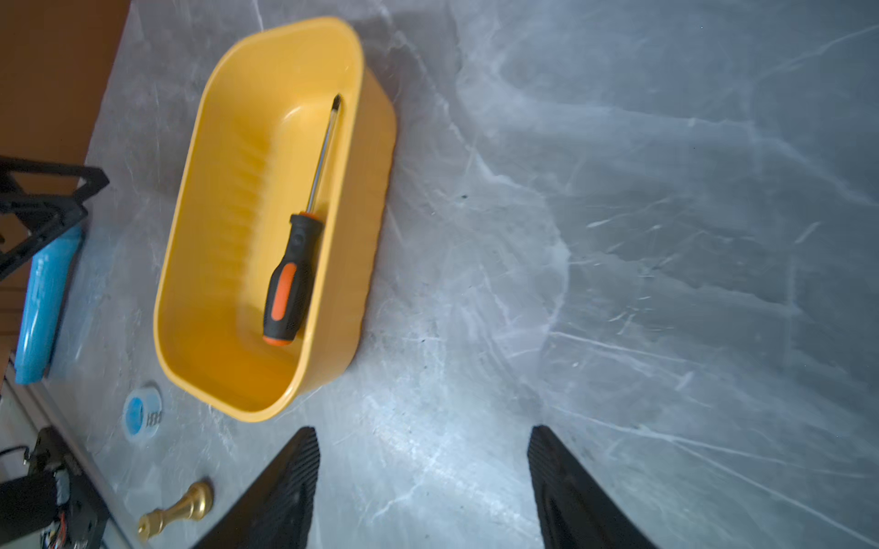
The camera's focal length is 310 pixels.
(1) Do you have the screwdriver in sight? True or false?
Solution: True.
